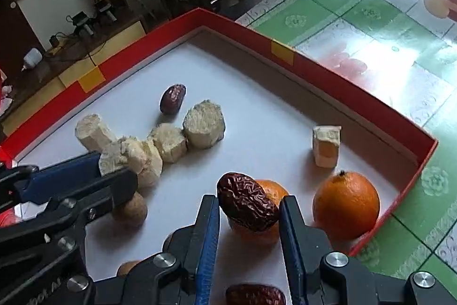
**Question:** Reading the picture like a line of English text, which of the orange at (x=346, y=201) or the brown fruit at (x=255, y=301) would you reach last?
**Answer:** The orange.

**Question:** If x-coordinates increased from the right edge toward the left edge, would the orange at (x=346, y=201) have a lower x-coordinate than the wrinkled dark red date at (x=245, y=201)?
**Answer:** Yes.

**Question:** If y counts upward from the bottom of the image, does min(y of the wrinkled dark red date, y of the brown fruit at (x=255, y=301)) equal the y of the wrinkled dark red date?
**Answer:** No.

